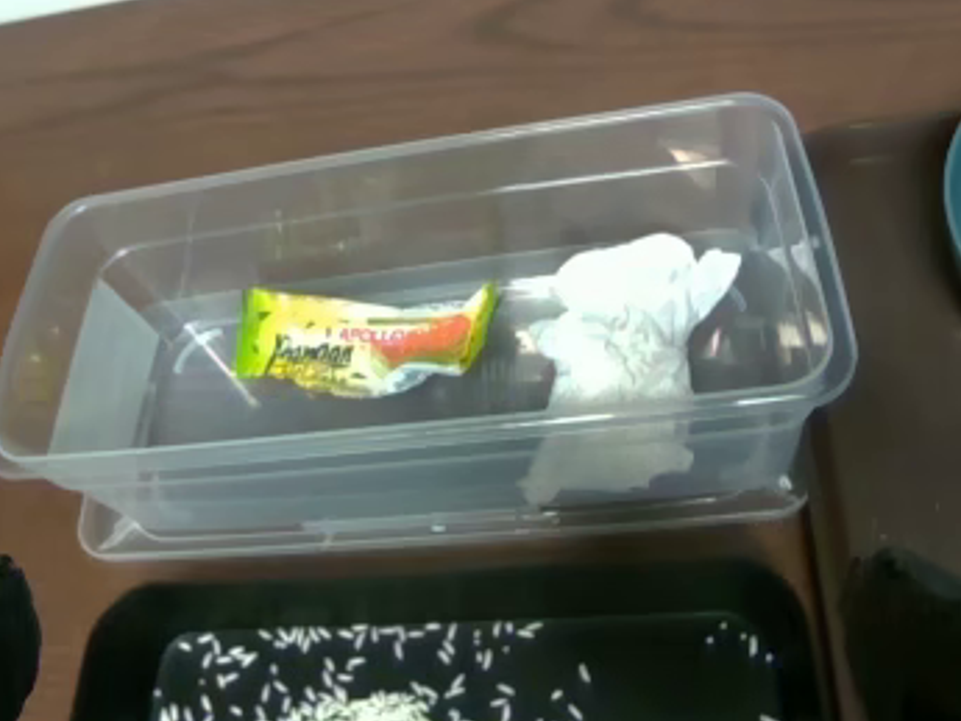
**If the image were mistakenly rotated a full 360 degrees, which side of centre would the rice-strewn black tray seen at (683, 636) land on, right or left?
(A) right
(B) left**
A

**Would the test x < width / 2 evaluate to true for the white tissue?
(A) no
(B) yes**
A

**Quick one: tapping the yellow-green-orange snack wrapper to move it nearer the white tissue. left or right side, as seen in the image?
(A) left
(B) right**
A

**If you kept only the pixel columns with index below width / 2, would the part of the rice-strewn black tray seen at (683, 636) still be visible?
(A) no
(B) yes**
A

